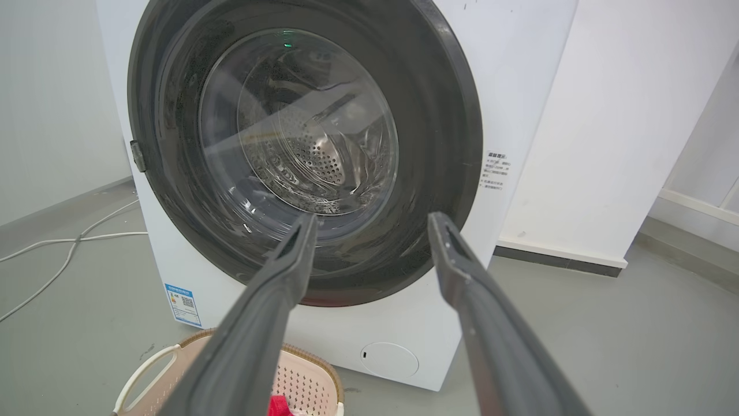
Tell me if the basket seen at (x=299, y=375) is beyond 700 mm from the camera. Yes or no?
no
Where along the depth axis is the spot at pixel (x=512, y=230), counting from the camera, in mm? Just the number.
1010
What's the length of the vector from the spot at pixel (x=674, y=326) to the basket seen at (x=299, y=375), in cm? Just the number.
105.3
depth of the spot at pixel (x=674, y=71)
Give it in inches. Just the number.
27.9
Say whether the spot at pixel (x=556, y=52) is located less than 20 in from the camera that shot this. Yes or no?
yes
